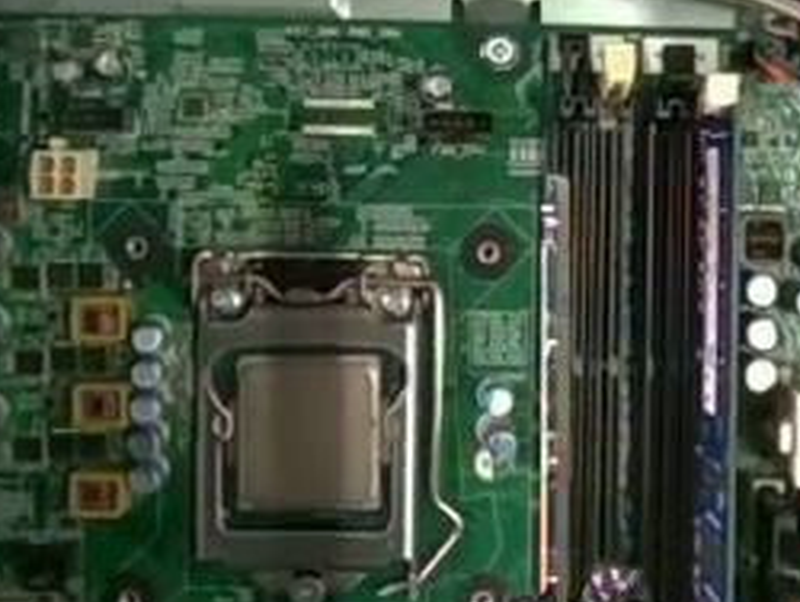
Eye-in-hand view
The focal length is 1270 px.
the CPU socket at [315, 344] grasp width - 0.047 meters.
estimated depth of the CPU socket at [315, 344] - 0.266 meters.
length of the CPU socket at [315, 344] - 0.067 meters.
